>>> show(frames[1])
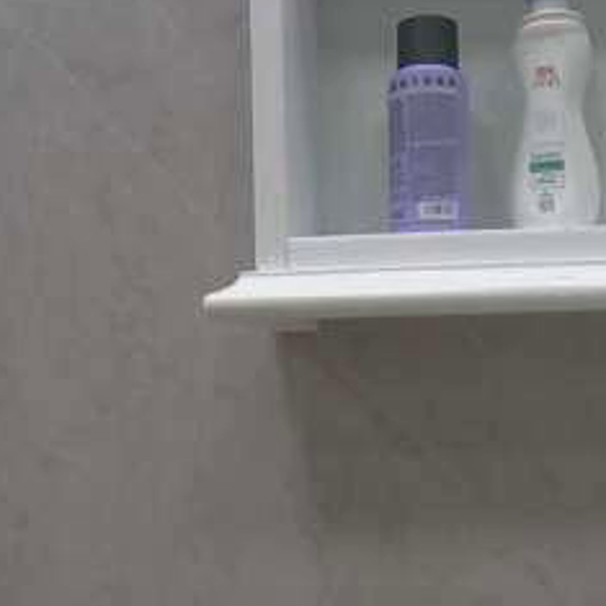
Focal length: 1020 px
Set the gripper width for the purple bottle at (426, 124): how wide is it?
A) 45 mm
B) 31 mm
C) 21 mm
A
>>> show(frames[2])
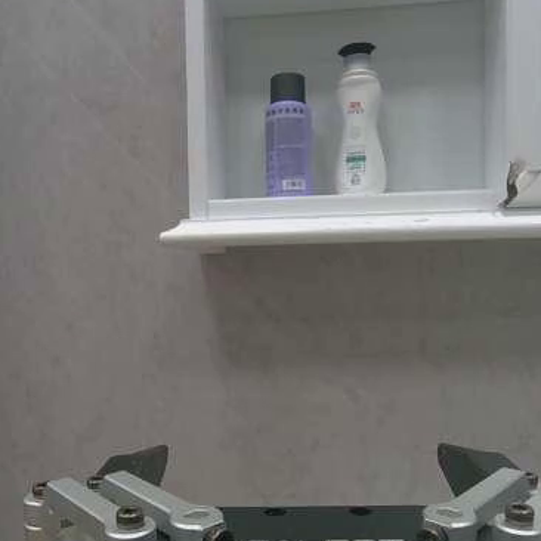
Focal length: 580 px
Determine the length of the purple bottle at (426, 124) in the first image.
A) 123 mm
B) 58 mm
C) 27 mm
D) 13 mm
A
